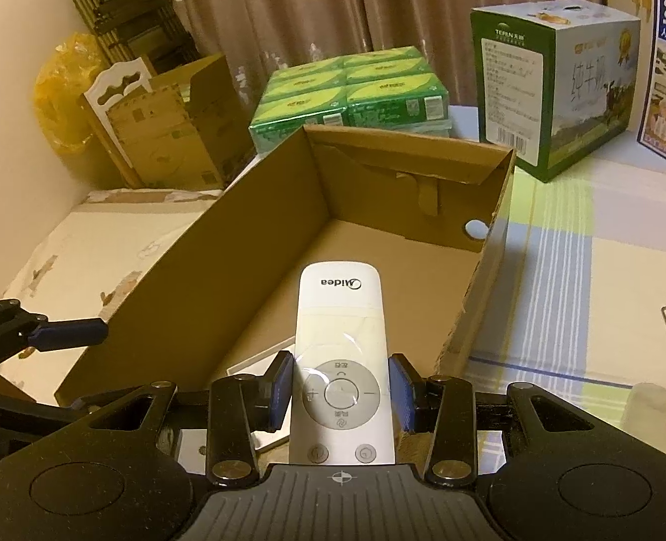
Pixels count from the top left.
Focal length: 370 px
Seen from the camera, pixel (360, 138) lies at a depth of 33.2 cm.
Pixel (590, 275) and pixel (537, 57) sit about 23.6 cm from each other.
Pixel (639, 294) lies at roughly 28.0 cm from the camera.
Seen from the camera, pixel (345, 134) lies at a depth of 33.7 cm.
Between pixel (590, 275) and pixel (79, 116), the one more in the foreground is pixel (590, 275).
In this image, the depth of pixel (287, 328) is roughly 35.7 cm.
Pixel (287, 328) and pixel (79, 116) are 133.2 cm apart.
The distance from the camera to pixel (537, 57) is 31.0 cm.
